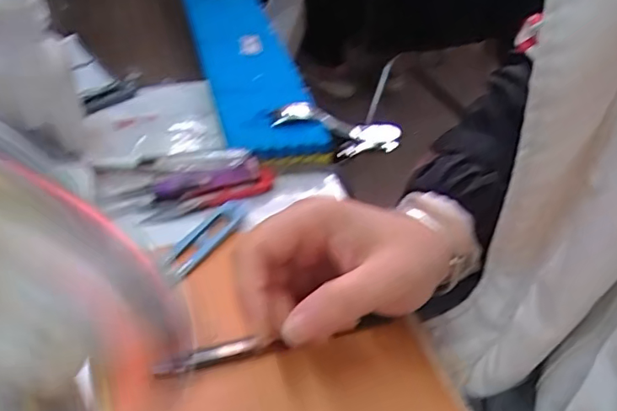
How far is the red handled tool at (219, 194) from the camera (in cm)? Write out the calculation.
Opposite edges: (149, 221), (274, 175)
Real size parallel to the image plane ~ 9.6 cm
Size in the image = sqrt((274 - 149)**2 + (221 - 175)**2) = 133 px
Focal length ~ 530 px
Distance from the camera = focal length * real size / size in the image = 530 * 9.6 / 133 = 38.3 cm
